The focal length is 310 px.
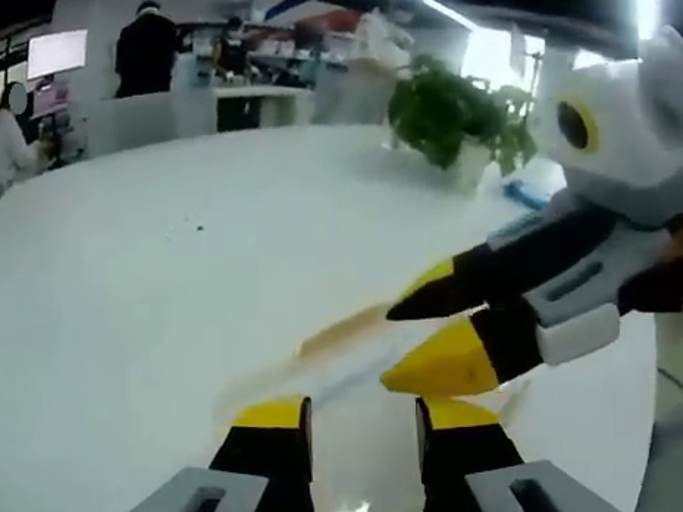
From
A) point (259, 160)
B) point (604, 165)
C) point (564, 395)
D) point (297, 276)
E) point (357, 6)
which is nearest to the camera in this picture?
point (604, 165)

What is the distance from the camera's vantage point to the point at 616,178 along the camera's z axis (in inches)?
3.40

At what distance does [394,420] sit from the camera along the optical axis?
0.708 ft

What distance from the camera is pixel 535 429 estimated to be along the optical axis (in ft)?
0.656

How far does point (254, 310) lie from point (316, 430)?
0.144 metres

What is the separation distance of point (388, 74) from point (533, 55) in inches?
49.78

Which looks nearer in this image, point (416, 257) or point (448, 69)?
point (416, 257)

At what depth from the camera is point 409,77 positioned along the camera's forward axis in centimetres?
62.2

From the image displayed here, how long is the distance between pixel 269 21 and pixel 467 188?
14.424 feet

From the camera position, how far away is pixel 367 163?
0.812 meters

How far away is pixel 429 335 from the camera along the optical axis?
298mm

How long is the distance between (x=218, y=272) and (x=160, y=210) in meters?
0.229

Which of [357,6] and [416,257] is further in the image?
[357,6]

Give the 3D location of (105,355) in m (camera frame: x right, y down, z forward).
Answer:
(-0.228, 0.094, 0.223)

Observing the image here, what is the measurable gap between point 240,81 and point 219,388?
428.6 cm

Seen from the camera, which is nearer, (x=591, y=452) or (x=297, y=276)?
(x=591, y=452)

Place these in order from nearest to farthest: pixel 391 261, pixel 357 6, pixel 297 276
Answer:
pixel 297 276 < pixel 391 261 < pixel 357 6

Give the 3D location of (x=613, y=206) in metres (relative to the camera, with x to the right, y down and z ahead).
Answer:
(0.122, -0.023, 0.100)

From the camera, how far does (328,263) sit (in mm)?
391

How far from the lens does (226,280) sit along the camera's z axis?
1.122 ft

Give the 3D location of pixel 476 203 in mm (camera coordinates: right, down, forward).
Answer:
(301, -119, 647)

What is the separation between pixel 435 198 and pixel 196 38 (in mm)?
4334

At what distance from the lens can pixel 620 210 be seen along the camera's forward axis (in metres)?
0.095
